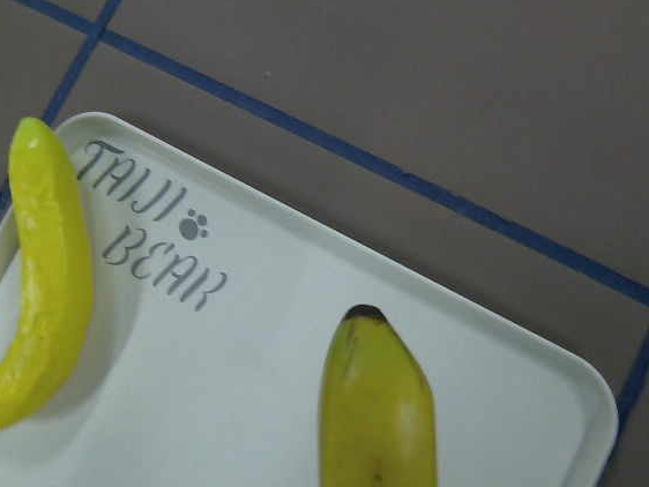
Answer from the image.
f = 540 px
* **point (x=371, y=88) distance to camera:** 34 centimetres
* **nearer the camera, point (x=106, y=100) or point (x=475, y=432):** point (x=475, y=432)
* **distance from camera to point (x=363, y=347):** 15 centimetres
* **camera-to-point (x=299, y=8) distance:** 36 centimetres
